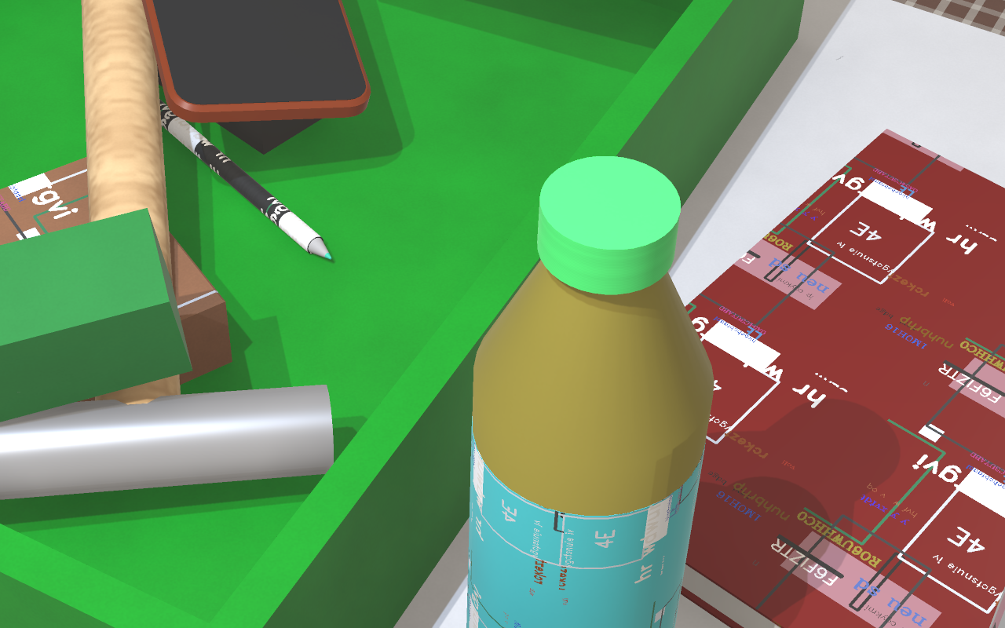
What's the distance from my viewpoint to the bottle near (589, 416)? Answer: Approximately 39.7cm.
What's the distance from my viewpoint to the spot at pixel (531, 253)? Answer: Approximately 52.0cm.
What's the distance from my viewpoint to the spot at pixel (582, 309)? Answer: Approximately 38.8cm.
